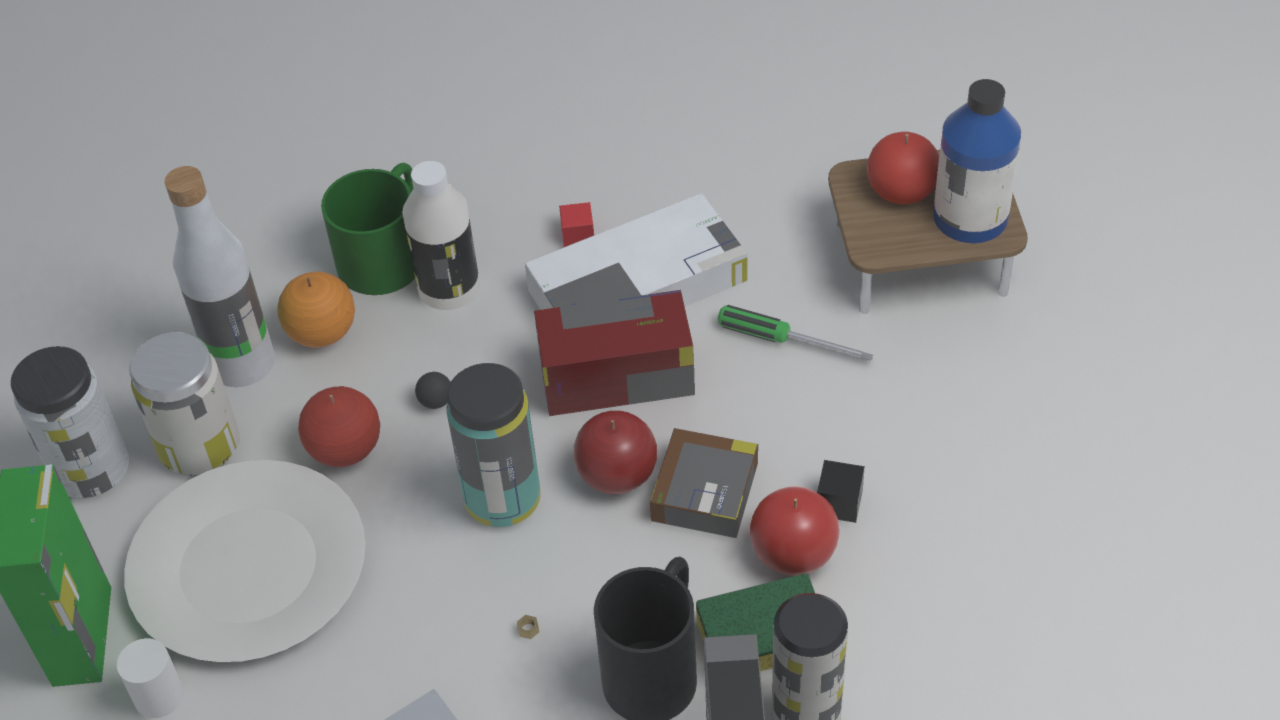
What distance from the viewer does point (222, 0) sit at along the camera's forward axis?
6.680 feet

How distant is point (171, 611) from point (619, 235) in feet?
1.70

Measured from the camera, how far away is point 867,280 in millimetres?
1684

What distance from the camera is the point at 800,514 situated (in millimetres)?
1504

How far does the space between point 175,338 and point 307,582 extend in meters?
0.23

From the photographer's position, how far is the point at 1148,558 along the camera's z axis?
5.058 ft

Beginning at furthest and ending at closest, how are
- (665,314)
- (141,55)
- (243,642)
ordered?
(141,55) → (665,314) → (243,642)

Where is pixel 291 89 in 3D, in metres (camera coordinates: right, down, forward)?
(-0.354, -0.275, 1.942)

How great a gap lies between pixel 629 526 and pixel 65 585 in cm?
44.9

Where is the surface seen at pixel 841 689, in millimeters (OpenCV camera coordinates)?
(149, 244, 1414)

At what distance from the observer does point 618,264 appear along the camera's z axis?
1718mm

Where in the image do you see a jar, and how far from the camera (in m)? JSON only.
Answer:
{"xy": [493, 444], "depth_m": 1.494}

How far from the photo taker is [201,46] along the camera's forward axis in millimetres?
1990

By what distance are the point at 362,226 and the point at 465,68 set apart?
0.25 meters

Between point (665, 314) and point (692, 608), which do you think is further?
point (665, 314)

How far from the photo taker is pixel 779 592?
1502mm

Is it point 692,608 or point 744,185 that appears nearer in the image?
point 692,608

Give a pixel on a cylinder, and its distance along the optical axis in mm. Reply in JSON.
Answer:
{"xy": [150, 678], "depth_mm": 1448}

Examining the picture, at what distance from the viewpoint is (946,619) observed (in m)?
1.51
